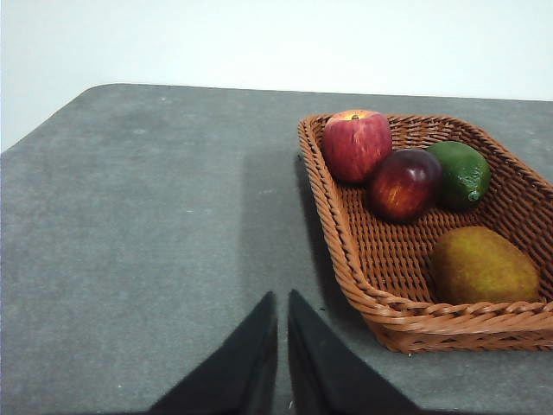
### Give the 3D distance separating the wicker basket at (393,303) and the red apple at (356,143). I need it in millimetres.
That's roughly 197 mm.

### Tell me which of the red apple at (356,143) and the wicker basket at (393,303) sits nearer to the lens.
The wicker basket sits closer.

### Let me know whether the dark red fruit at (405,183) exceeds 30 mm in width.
yes

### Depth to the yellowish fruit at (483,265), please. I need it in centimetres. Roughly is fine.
Roughly 24 cm.

